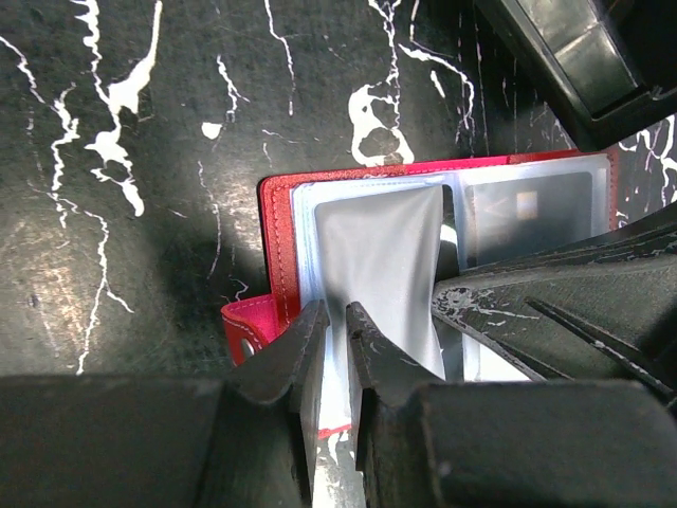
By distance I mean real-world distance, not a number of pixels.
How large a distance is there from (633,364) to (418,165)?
0.327 ft

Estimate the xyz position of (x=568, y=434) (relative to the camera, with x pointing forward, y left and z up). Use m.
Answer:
(0.031, -0.018, -0.014)

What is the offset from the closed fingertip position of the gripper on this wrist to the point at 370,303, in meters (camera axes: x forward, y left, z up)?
(0.008, -0.014, 0.002)

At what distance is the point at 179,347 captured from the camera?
0.14 meters

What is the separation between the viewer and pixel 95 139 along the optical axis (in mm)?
123

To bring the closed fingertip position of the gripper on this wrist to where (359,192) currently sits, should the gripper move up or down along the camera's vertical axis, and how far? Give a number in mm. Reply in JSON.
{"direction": "up", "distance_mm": 43}

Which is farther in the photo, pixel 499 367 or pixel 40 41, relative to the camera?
pixel 499 367

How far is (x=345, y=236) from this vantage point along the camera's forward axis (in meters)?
0.15

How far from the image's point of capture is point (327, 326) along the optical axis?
0.14m

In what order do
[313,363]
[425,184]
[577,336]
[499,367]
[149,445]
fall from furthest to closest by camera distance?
[499,367]
[425,184]
[577,336]
[313,363]
[149,445]

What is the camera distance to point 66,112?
0.12m

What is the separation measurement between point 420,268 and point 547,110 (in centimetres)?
10.0

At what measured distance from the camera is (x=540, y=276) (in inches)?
5.59

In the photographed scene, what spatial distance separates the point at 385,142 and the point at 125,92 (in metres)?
0.09

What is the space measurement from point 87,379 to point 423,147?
6.05 inches

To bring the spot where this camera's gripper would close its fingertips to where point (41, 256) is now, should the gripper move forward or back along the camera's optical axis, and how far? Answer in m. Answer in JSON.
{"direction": "back", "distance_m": 0.027}

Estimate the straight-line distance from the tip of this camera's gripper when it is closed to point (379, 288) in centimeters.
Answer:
2.0

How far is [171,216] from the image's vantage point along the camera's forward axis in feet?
0.44

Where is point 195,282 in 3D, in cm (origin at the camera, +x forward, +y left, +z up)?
(14.0, 4.9, -0.8)

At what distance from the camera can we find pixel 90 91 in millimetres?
120

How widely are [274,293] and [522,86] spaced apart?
14.1 centimetres

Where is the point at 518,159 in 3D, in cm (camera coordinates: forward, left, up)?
(17.6, -7.7, 4.2)

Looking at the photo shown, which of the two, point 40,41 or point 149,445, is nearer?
point 149,445

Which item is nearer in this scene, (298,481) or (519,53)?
(298,481)

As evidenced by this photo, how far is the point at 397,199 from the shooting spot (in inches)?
6.07

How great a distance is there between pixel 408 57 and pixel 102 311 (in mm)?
142

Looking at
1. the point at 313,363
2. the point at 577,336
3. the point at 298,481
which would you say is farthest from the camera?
the point at 577,336
